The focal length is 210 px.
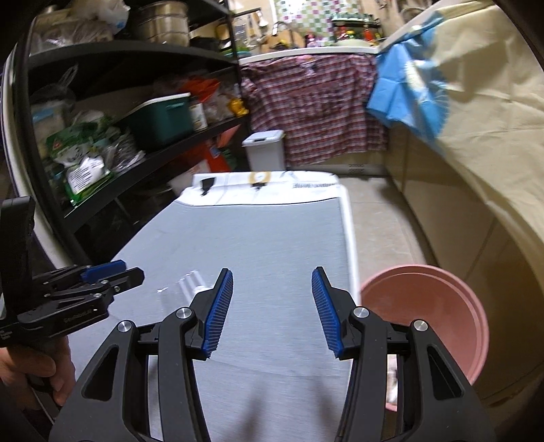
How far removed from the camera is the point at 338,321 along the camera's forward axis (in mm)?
74

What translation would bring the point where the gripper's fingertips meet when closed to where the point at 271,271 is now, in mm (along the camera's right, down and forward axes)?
(-1, 34, 170)

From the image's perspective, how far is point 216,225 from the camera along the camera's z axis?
16.81 inches

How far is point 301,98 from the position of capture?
3.329 feet

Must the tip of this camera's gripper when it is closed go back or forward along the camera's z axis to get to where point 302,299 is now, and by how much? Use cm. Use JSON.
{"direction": "forward", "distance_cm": 11.9}

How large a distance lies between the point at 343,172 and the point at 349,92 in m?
0.513

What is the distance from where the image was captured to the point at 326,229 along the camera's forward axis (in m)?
0.350

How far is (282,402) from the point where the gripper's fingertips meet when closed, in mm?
136

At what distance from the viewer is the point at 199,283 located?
30.0cm

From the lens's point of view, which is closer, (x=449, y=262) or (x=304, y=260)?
(x=304, y=260)

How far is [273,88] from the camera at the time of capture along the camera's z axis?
1013 mm

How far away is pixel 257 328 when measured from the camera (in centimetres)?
22.5

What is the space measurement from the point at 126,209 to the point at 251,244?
0.495 meters

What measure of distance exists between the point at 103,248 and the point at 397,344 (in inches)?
25.95

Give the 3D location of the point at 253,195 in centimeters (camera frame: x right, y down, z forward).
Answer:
(-4.5, -6.8, 51.3)

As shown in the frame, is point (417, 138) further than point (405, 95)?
Yes

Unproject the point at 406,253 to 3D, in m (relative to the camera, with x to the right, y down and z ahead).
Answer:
(0.515, 0.114, 0.671)

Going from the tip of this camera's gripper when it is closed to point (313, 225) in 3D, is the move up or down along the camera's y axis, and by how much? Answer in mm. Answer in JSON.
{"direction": "up", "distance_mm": 33}

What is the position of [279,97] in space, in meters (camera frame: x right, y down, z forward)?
(0.047, -0.718, 1.036)

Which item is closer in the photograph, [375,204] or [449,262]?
[449,262]

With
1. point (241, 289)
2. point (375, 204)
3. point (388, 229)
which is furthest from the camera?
point (375, 204)

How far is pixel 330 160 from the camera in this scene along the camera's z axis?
1.221 meters

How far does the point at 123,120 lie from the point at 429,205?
1.070 m

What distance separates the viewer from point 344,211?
392 mm

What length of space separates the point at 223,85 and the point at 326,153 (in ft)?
2.472

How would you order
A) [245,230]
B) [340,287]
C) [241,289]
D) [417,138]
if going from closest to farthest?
[340,287] < [241,289] < [245,230] < [417,138]

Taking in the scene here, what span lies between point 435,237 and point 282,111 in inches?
39.64
